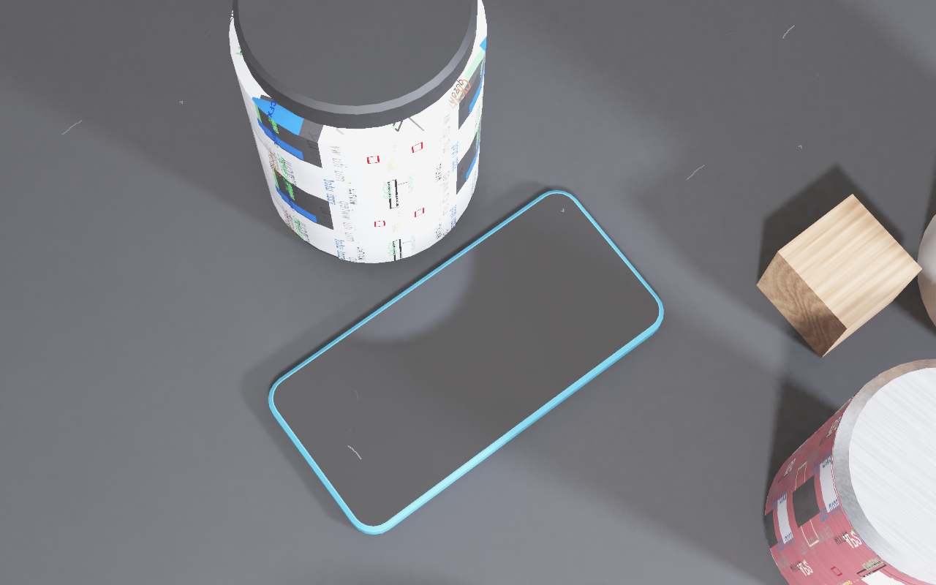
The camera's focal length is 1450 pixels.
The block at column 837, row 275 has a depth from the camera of 554mm.
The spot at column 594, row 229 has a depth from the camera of 592mm.
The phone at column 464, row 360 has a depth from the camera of 572mm.
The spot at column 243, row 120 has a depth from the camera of 613mm.
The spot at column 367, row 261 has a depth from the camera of 586mm.
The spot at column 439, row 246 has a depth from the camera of 597mm.
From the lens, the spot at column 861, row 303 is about 550mm away.
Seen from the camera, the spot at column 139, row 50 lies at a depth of 623mm.
